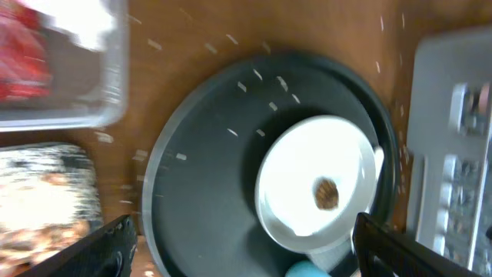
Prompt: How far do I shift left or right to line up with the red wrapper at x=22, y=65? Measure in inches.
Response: Taken left-right from the claw, the red wrapper at x=22, y=65 is located 8.1 inches to the left.

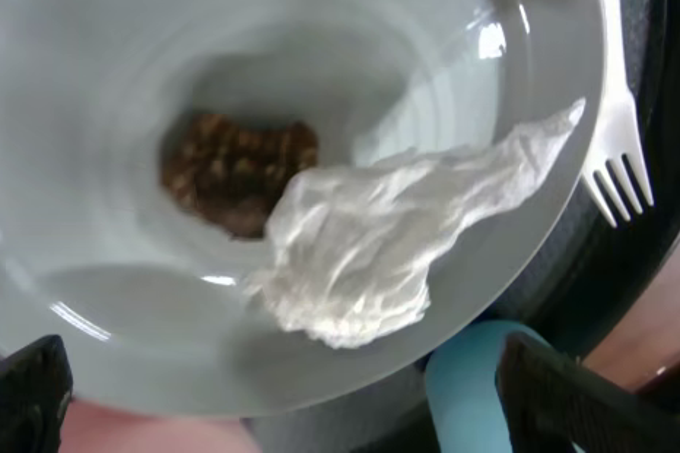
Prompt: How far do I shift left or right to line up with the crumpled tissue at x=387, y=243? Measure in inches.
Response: Taken left-right from the claw, the crumpled tissue at x=387, y=243 is located 1.0 inches to the right.

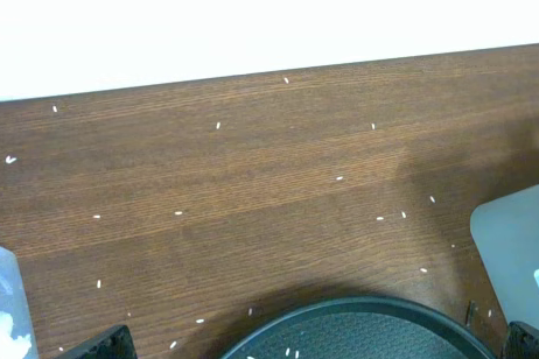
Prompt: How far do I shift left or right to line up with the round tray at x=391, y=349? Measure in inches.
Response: Taken left-right from the claw, the round tray at x=391, y=349 is located 2.6 inches to the right.

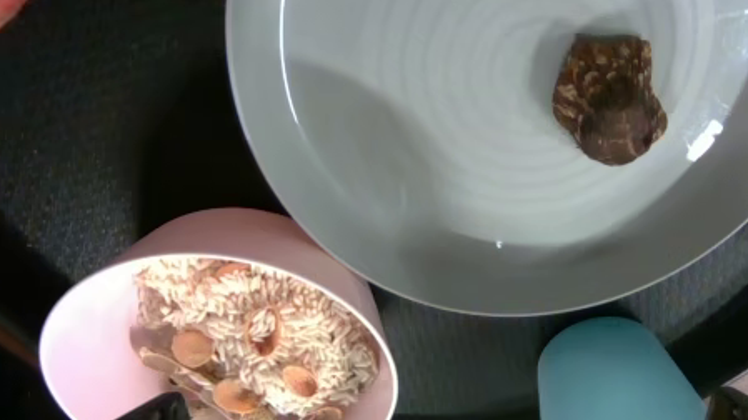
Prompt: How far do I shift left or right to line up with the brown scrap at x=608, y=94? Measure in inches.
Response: Taken left-right from the claw, the brown scrap at x=608, y=94 is located 1.8 inches to the right.

